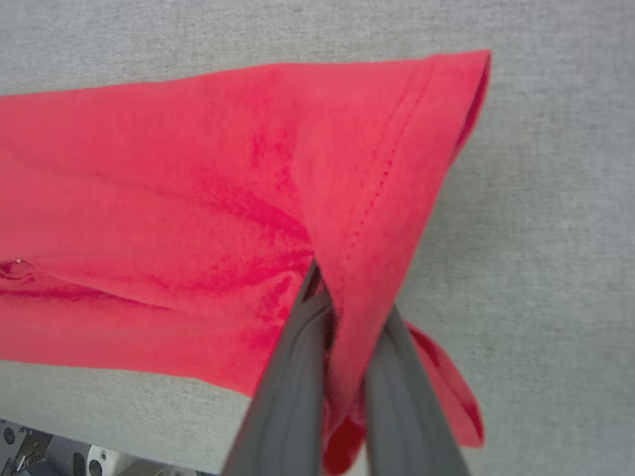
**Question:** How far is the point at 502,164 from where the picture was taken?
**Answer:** 12.5 centimetres.

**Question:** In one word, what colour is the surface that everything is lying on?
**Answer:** Grey

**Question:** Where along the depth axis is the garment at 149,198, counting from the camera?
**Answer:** 15.9 centimetres.

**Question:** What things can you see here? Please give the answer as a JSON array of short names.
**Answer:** ["red fabric", "gripper fingers", "grey surface", "metal and black hardware with holes"]

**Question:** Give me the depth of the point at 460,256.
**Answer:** 13.1 centimetres.

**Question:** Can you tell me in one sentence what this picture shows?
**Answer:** A robot gripper is pinching a piece of bright red fabric with a stitched hem, which is spread over a grey cloth-like surface.

